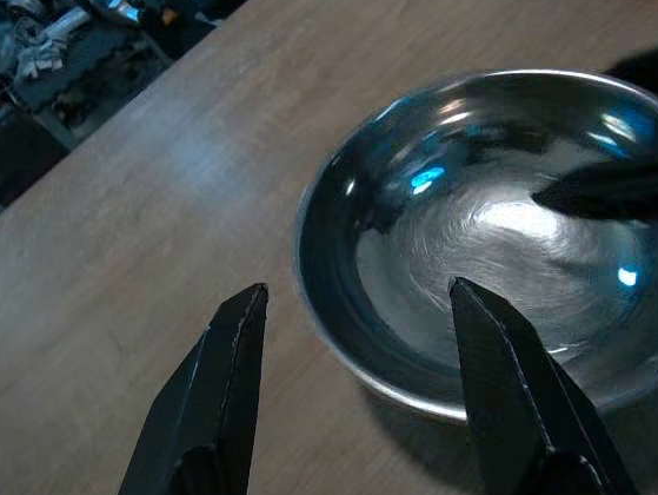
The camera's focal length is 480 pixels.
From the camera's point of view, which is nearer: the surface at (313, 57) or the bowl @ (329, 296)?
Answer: The bowl @ (329, 296), I think.
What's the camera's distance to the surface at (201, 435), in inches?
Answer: Looks like 2.6in.
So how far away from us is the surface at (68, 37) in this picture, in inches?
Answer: The depth is 56.6in.
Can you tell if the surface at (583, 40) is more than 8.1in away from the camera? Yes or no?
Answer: Yes
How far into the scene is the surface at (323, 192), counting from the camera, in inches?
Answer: The depth is 8.9in.
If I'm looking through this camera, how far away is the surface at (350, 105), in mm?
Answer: 352mm from the camera.
